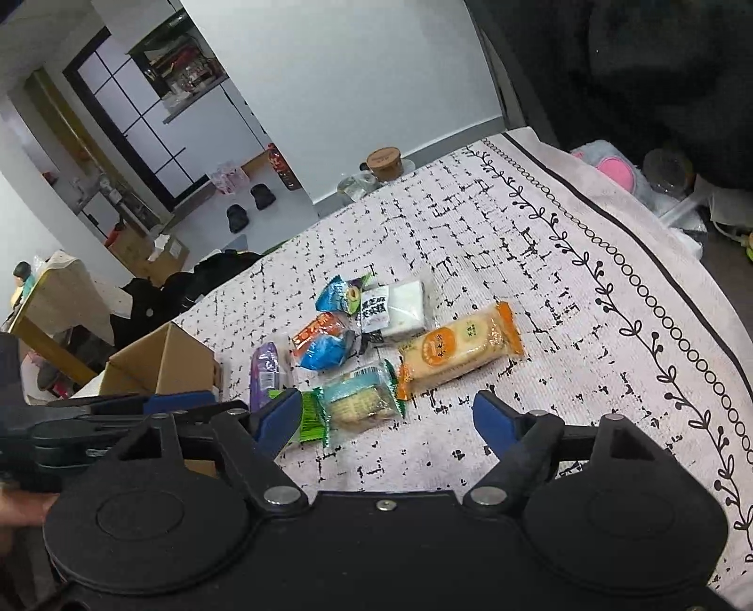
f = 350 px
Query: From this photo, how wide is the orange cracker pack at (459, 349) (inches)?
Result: 1.6
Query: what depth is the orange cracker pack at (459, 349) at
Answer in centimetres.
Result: 25.4
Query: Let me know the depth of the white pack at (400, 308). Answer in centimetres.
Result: 31.1
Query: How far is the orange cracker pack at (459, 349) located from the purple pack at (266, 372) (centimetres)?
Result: 19.1
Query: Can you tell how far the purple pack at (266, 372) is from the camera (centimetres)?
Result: 33.1
